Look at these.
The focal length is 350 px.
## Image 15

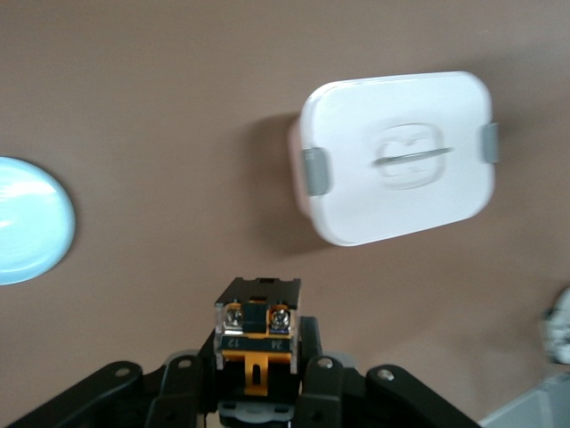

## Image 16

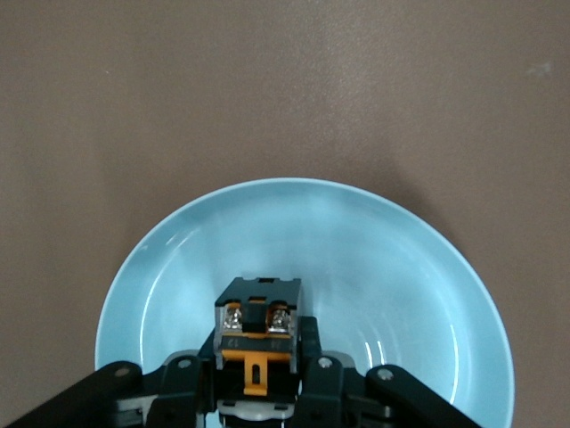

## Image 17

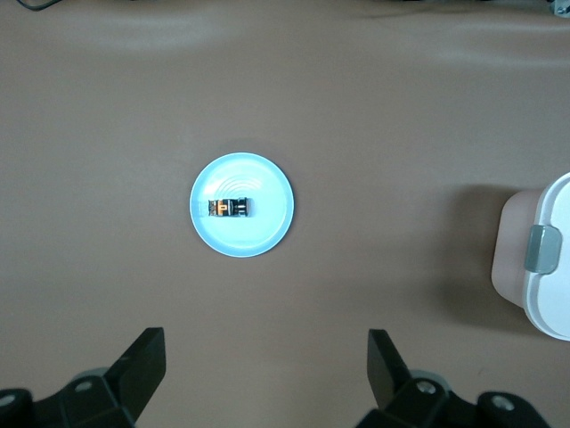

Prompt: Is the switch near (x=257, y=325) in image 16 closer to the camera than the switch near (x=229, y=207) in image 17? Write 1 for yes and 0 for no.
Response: 1

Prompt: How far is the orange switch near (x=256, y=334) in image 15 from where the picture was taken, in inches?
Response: Approx. 4.7 inches.

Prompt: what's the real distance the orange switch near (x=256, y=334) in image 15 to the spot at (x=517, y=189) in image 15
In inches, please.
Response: Approx. 34.8 inches.

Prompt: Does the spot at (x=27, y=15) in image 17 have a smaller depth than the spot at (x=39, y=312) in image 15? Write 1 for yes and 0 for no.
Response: 0

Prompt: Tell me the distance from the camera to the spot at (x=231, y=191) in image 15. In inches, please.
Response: Approx. 23.7 inches.

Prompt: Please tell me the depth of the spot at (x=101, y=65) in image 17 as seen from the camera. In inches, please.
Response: Approx. 24.9 inches.

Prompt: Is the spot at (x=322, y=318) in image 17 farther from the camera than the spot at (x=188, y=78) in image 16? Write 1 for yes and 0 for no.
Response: 1

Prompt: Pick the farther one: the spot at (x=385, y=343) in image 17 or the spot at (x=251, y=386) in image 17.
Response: The spot at (x=251, y=386) in image 17.

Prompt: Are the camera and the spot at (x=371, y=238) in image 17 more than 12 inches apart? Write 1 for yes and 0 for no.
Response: 1

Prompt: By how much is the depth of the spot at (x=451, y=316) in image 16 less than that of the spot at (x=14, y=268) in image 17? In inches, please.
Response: 19.6 inches.

